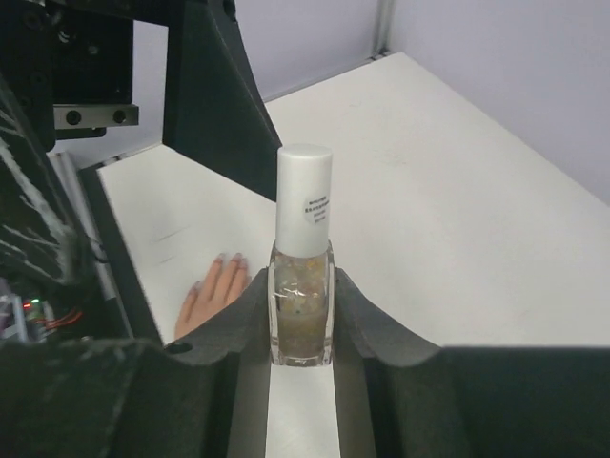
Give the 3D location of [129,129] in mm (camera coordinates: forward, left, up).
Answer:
(727, 348, 205)

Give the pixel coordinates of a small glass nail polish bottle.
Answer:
(300, 291)

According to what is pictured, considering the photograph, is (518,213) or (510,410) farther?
(518,213)

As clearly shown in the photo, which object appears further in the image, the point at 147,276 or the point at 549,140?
the point at 549,140

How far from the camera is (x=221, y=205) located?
61.3cm

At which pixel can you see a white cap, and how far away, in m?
[305, 191], 0.107 m

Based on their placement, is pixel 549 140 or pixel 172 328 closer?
pixel 172 328

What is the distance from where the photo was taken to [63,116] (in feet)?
0.48

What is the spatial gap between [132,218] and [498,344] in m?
0.57

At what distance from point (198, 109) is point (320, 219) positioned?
0.265ft

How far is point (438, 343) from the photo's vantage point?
0.48 meters

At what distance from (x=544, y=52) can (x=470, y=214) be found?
0.923ft

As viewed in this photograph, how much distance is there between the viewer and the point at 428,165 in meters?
0.65

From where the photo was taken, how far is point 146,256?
56.2cm

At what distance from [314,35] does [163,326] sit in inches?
26.03

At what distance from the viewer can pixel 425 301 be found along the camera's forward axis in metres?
0.52

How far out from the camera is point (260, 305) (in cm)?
10.5

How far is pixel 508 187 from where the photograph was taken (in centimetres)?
62.5

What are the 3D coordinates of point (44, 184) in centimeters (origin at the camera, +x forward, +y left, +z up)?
(7.9, 5.6, 1.1)
